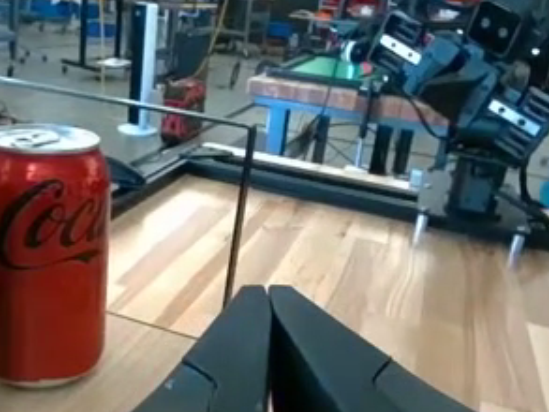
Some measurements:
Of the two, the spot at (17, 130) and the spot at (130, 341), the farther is the spot at (130, 341).
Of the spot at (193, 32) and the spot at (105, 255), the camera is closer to the spot at (105, 255).
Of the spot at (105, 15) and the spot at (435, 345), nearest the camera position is the spot at (435, 345).
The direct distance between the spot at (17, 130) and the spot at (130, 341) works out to 13.8 cm.
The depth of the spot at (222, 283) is 53.7 cm.
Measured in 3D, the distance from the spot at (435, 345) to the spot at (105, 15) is 482.4 cm.
